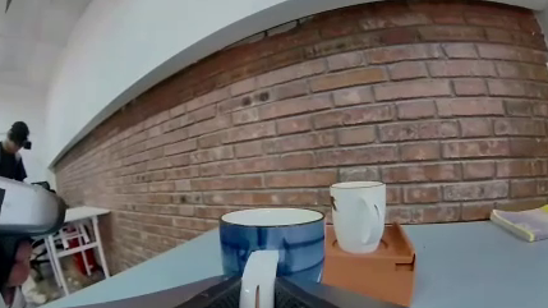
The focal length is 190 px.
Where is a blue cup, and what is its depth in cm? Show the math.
Location: (295, 233)
Edge pixels: (221, 245), (323, 245)
Apparent size = 323 - 221 = 102 px
Actual size ~ 6.6 cm
Distance = focal length * actual size / apparent size = 190 * 6.6 / 102 = 12.3 cm
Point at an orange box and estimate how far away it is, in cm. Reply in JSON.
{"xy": [383, 274], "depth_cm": 19.7}
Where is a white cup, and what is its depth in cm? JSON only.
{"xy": [358, 203], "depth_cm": 21.7}
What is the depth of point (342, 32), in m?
0.48
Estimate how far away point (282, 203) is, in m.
0.63
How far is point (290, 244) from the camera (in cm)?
11.1
